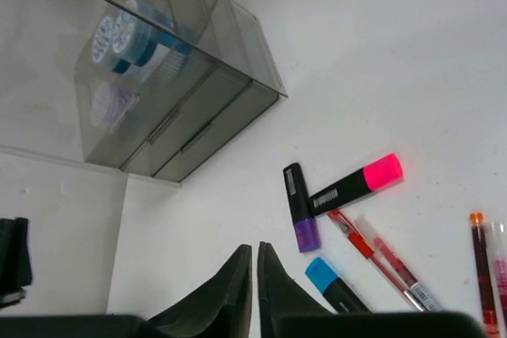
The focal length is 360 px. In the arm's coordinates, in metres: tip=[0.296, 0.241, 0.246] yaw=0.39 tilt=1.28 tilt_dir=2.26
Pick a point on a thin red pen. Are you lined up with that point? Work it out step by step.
Thin red pen: at (349, 229)
Where the gripper would land, going straight down: (446, 278)
Gap right in the picture ≈ -0.085 m
Gap up in the picture ≈ 0.054 m
Picture right, in the arm's axes = (cos(yaw), sin(yaw)) = (cos(0.39), sin(0.39)) = (0.925, 0.380)
Picture up, in the arm's axes = (-sin(yaw), cos(yaw)) = (-0.380, 0.925)
Move = gap right · picture right + gap up · picture up = -0.085 · (0.925, 0.380) + 0.054 · (-0.380, 0.925) = (-0.099, 0.018) m
Target = tip + move = (0.296, 0.241) + (-0.099, 0.018) = (0.197, 0.259) m
Distance to move = √((-0.099)² + 0.018²) = 0.101 m
Lined up (within 0.02 m)? 0.101 ≥ 0.02, so no
